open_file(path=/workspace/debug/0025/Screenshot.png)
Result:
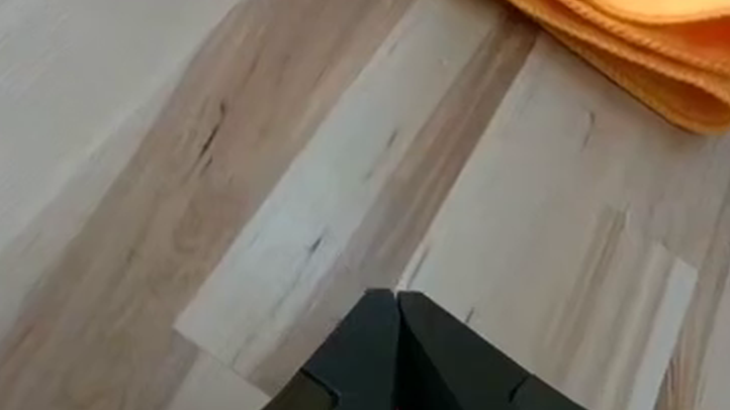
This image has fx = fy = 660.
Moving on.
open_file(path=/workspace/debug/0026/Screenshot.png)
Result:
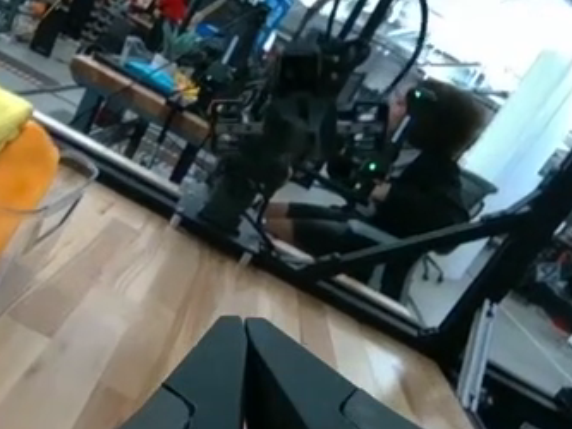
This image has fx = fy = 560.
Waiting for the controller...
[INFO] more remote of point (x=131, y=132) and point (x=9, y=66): Point (x=9, y=66)
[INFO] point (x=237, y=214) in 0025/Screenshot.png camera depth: 0.182 m
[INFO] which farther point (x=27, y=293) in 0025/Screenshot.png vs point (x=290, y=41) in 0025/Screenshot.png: Point (x=290, y=41) in 0025/Screenshot.png
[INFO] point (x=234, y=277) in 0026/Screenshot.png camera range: 0.705 m
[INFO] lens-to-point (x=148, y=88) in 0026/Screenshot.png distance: 1.957 m
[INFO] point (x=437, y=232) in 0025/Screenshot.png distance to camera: 0.200 m
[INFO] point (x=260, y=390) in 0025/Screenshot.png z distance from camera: 0.168 m
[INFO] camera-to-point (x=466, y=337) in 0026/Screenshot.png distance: 0.809 m
